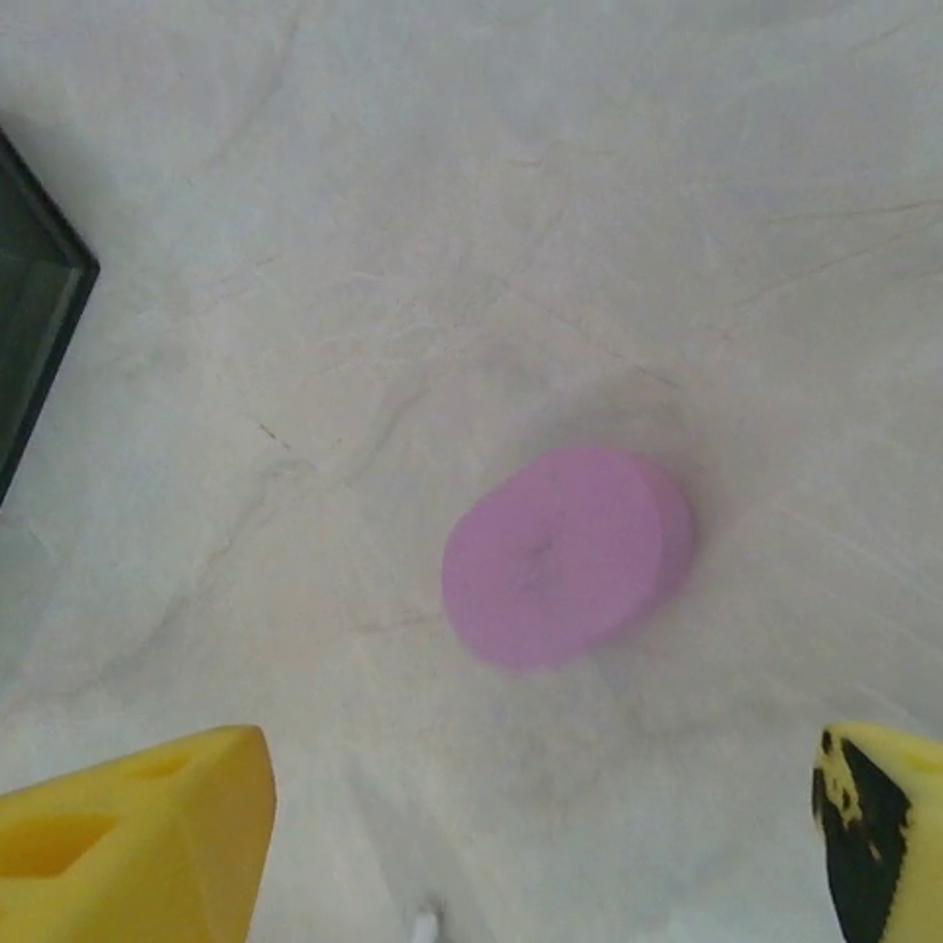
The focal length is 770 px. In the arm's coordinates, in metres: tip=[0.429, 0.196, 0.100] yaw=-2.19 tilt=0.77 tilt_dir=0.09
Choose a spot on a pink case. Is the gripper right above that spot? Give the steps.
Pink case: pixel (570, 554)
Where the gripper would land: (758, 667)
Gap right in the picture ≈ -0.031 m
Gap up in the picture ≈ 0.026 m
Picture right, in the arm's axes = (cos(yaw), sin(yaw)) = (cos(-2.19), sin(-2.19)) = (-0.580, -0.814)
Picture up, in the arm's axes = (-sin(yaw), cos(yaw)) = (0.814, -0.580)
Move = gap right × picture right + gap up × picture up = -0.031 × (-0.580, -0.814) + 0.026 × (0.814, -0.580) = (0.039, 0.010) m
Goal = tip + move = (0.429, 0.196) + (0.039, 0.010) = (0.468, 0.206) m
Length of the move = √(0.039² + 0.010²) = 0.040 m
Lined up (within 0.02 m)? 0.040 ≥ 0.02, so no
